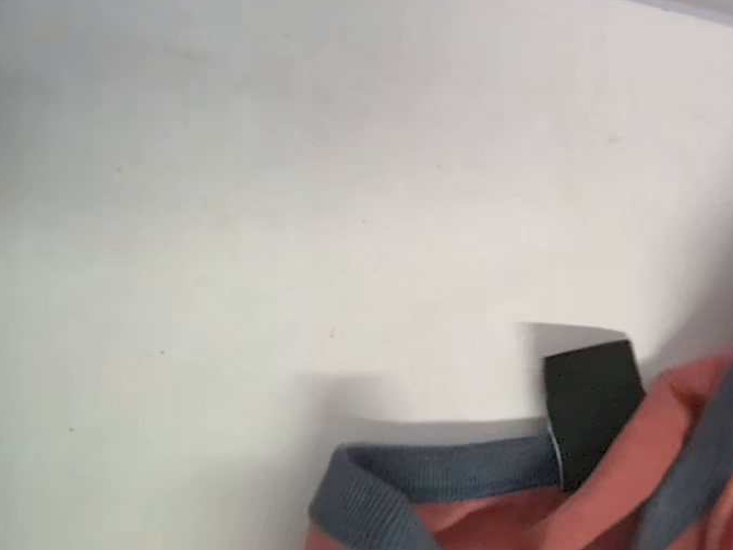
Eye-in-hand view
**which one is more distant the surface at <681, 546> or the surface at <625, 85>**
The surface at <625, 85>

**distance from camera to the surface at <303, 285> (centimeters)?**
~21.6 centimetres

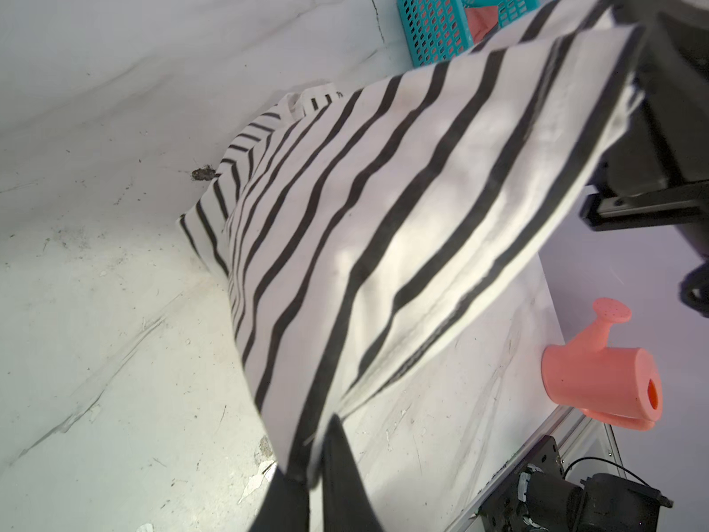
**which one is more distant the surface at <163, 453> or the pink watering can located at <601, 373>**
The pink watering can located at <601, 373>

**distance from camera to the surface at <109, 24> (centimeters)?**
~24.4 centimetres

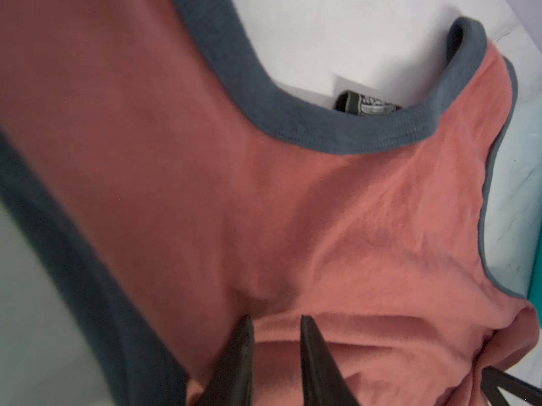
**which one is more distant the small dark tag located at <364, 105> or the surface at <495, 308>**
The surface at <495, 308>

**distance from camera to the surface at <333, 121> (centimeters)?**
~10.2 centimetres

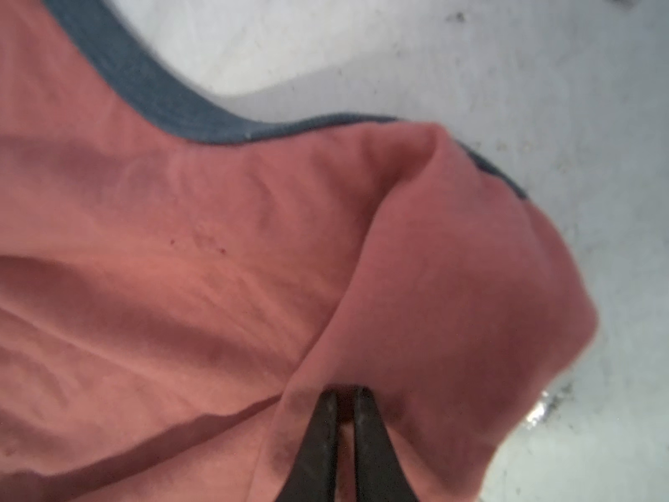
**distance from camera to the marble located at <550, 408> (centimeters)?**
~8.6 centimetres

